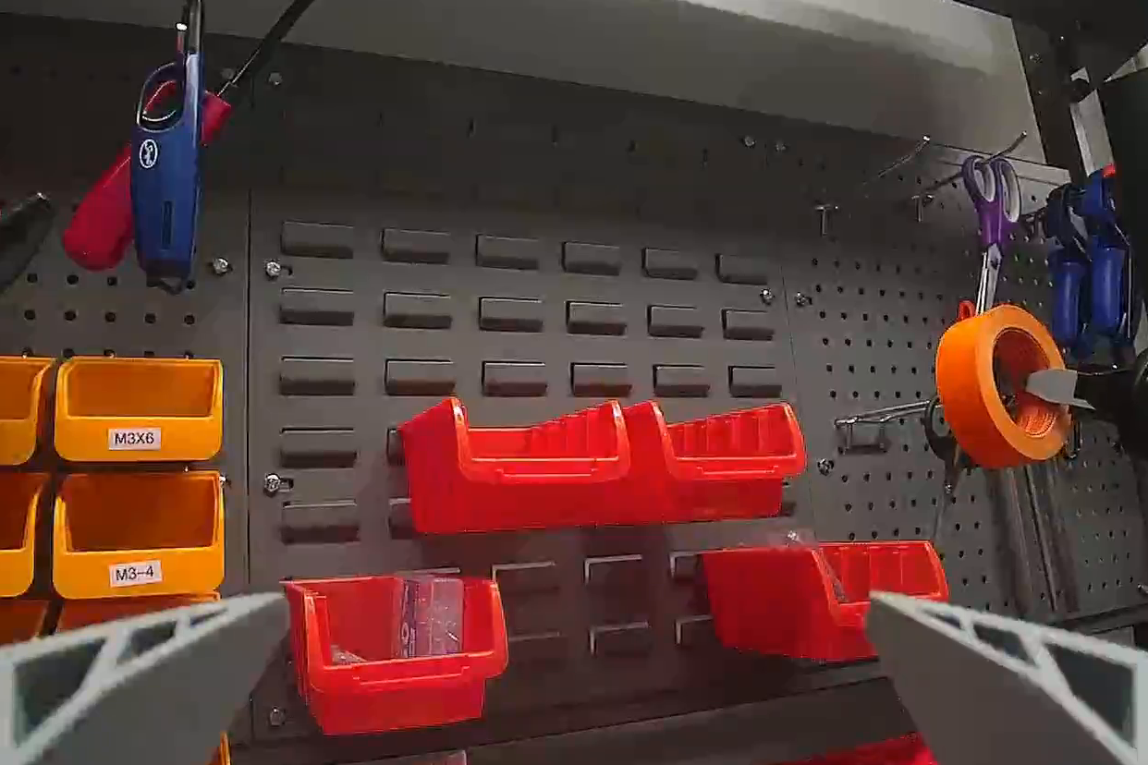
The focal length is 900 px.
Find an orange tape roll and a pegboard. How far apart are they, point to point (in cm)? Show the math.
Orange tape roll: pixel (1006, 429), depth ≈ 61.1 cm
Pegboard: pixel (513, 244), depth ≈ 70.8 cm
Gap in the image plane ≈ 37.5 cm
Depth gap = 70.8 - 61.1 = 9.7 cm
Distance = √(gap in the image plane² + depth gap²) = √(37.5² + 9.7²) = 38.7 cm
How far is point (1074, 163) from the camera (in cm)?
102.1
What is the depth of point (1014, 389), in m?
0.655
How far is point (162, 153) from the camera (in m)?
0.503
